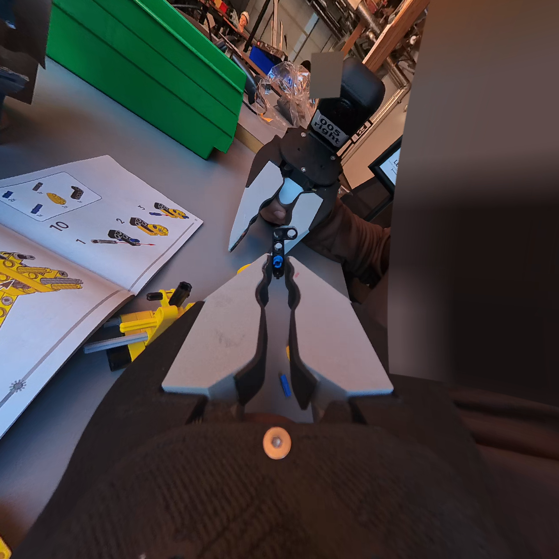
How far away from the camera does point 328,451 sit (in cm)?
4.9

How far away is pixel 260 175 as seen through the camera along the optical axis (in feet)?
0.775

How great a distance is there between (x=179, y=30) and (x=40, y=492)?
56.9 centimetres

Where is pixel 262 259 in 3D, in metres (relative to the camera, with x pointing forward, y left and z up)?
(0.123, 0.009, 0.010)

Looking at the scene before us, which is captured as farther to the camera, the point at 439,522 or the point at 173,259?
the point at 173,259

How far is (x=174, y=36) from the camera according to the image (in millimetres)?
243

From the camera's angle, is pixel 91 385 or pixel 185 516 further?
pixel 91 385

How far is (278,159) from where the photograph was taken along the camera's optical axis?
0.245 meters

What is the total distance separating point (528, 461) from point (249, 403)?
193 mm

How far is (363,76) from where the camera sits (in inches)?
7.07

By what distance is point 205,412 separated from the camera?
0.193ft

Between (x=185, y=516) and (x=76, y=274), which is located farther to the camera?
(x=76, y=274)

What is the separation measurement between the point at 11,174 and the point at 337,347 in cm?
22.7

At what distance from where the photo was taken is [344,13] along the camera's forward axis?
487.6 centimetres

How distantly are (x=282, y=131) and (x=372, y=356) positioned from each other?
83.2cm

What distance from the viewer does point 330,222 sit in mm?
356

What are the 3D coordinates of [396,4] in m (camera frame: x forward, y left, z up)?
(4.334, -2.171, 5.081)

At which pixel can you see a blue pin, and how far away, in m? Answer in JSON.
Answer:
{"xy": [278, 263], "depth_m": 0.138}
